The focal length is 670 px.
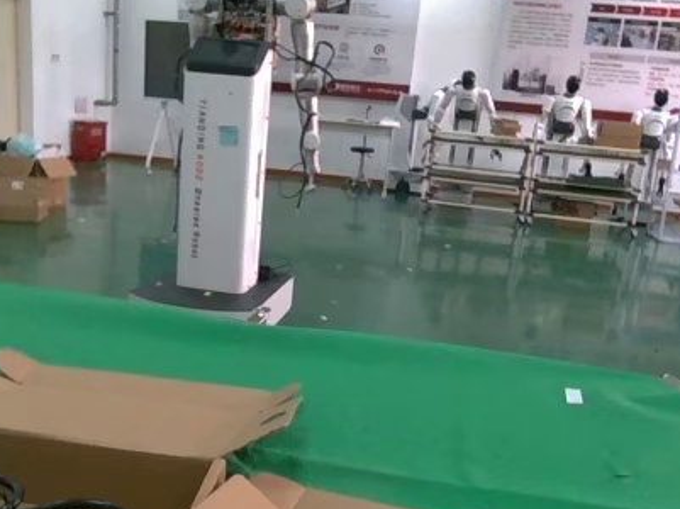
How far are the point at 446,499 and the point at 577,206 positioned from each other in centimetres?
590.9

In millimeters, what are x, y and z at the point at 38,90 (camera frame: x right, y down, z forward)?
(-2928, -1583, 6450)

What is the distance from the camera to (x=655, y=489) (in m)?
0.532

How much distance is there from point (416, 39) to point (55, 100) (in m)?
3.634

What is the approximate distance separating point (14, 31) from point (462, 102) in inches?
166.05

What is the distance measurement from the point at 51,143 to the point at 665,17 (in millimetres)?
5943

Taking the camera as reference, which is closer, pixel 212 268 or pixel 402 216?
pixel 212 268

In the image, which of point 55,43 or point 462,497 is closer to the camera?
point 462,497

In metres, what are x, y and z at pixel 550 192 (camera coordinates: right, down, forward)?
(1.854, -0.540, 5.925)

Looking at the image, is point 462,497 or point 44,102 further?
point 44,102

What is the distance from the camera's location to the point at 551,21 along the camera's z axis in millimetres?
6309

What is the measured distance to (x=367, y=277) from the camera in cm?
402.9

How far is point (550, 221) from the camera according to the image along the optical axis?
236.37 inches

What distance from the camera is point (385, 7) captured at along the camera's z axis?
6505 millimetres

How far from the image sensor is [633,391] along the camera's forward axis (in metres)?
0.720

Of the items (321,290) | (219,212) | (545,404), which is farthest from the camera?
(321,290)

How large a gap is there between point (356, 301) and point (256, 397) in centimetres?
297.0

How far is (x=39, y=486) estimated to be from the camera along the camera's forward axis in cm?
44.3

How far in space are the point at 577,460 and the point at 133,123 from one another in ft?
23.917

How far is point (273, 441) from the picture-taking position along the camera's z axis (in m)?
0.561

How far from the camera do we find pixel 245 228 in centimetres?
258.6

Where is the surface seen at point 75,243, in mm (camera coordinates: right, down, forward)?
(-1738, -70, 4338)

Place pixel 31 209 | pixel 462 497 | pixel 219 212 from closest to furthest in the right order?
pixel 462 497 → pixel 219 212 → pixel 31 209
